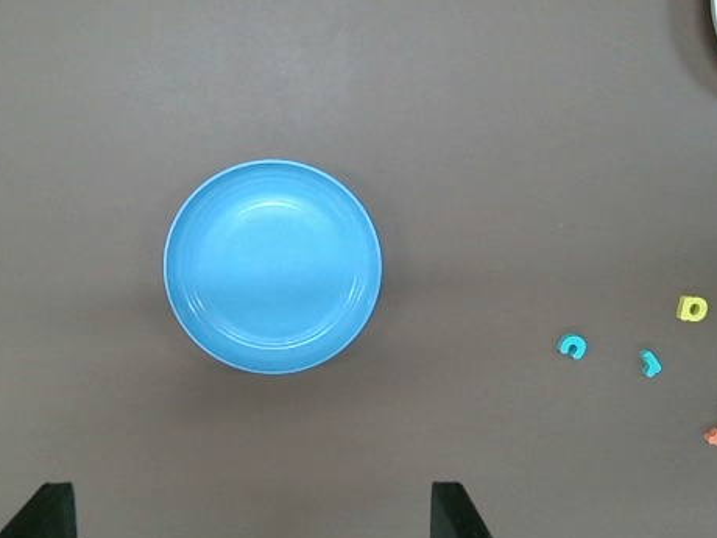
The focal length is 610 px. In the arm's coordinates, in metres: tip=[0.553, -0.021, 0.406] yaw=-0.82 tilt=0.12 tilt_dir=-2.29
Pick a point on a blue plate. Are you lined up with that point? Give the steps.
Blue plate: pixel (273, 256)
Spot straight below the gripper: (276, 245)
Gap right in the image ≈ -0.004 m
Gap up in the image ≈ -0.010 m
Image right, in the arm's axes = (cos(yaw), sin(yaw)) = (cos(-0.82), sin(-0.82)) = (0.682, -0.731)
Image up, in the arm's axes = (-sin(yaw), cos(yaw)) = (0.731, 0.682)
Move = gap right × image right + gap up × image up = -0.004 × (0.682, -0.731) + (-0.010) × (0.731, 0.682) = (-0.010, -0.004) m
Goal = tip + move = (0.553, -0.021) + (-0.010, -0.004) = (0.543, -0.025) m
Length of the move = √((-0.010)² + (-0.004)²) = 0.011 m
Lined up (within 0.02 m)? 0.011 < 0.02, so yes
